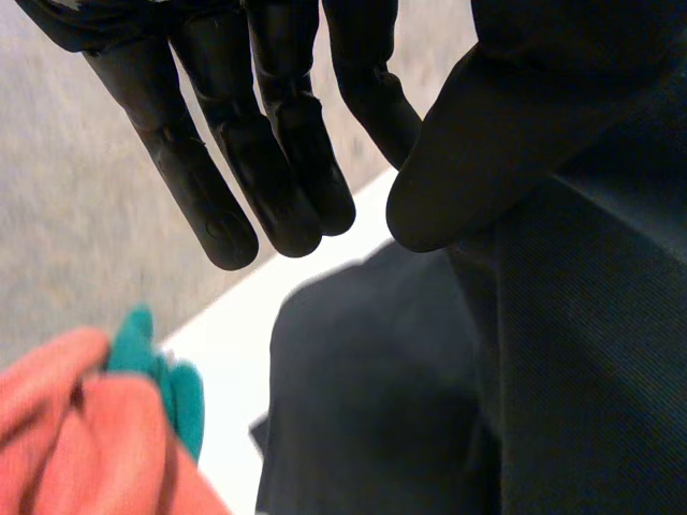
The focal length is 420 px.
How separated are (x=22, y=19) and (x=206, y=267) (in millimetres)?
394

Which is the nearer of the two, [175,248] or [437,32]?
[175,248]

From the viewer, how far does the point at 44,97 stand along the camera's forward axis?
0.55 meters

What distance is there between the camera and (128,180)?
0.61m

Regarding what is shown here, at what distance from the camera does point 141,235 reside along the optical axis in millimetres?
624

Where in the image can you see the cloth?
[559,322]

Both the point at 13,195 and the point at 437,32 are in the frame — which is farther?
the point at 437,32

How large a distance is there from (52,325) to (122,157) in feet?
0.84

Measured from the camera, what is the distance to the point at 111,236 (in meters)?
0.60

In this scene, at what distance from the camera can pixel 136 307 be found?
63.3 centimetres

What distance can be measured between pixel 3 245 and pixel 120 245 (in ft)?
0.45

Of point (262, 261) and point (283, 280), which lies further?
point (262, 261)

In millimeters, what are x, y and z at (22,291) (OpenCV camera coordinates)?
(-437, 41, 565)

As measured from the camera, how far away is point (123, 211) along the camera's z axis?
1.998 feet

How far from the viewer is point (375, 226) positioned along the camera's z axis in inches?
22.64

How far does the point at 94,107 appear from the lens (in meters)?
0.57

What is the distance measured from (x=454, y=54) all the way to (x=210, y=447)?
821 mm

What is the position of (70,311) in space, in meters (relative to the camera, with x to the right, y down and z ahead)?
(-0.390, 0.072, 0.594)
